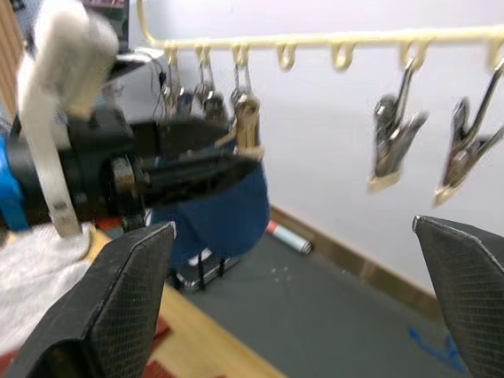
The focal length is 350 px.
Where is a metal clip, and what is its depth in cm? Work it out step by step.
Position in the image: (395, 137)
Endpoints: (374, 117), (414, 136)
Span in the image = √((414 − 374)² + (136 − 117)²) = 44 px
Real span ≈ 2.0 cm
Depth = focal length × real span ÷ span in the image = 350 × 2.0 ÷ 44 = 15.9 cm
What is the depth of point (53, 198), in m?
0.16
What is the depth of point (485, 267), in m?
0.07
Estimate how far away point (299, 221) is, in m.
1.23
